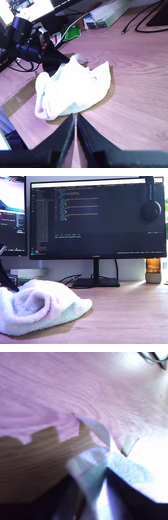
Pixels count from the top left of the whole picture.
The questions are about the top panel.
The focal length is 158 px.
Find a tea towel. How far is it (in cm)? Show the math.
Location: (74, 89)
Edge pixels: (36, 95), (110, 73)
Apparent size = sqrt((110 - 36)**2 + (95 - 73)**2) = 77 px
True size ~ 17.6 cm
Depth = focal length * true size / apparent size = 158 * 17.6 / 77 = 36.1 cm
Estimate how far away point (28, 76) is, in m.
0.648
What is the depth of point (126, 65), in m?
0.371
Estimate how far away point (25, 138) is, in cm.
36.1
